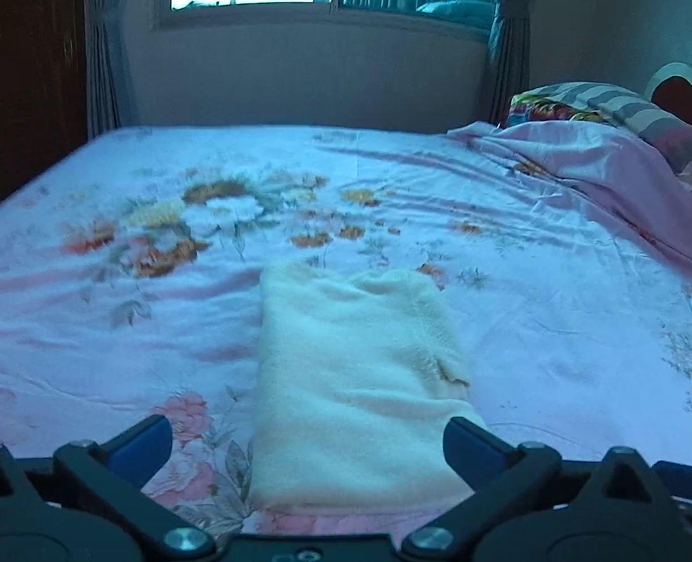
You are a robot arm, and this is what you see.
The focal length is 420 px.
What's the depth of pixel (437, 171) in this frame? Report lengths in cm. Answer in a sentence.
From the viewpoint of this photo, pixel (437, 171) is 92.6 cm away.

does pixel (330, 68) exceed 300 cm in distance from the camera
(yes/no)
no

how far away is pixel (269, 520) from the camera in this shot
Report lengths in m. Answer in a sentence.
Pixel (269, 520) lies at roughly 0.248 m from the camera.

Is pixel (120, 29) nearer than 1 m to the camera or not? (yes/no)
no

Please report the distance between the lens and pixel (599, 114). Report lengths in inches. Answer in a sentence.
In camera coordinates, pixel (599, 114) has a depth of 36.0 in.

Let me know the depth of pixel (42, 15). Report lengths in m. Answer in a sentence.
The estimated depth of pixel (42, 15) from the camera is 1.416 m.

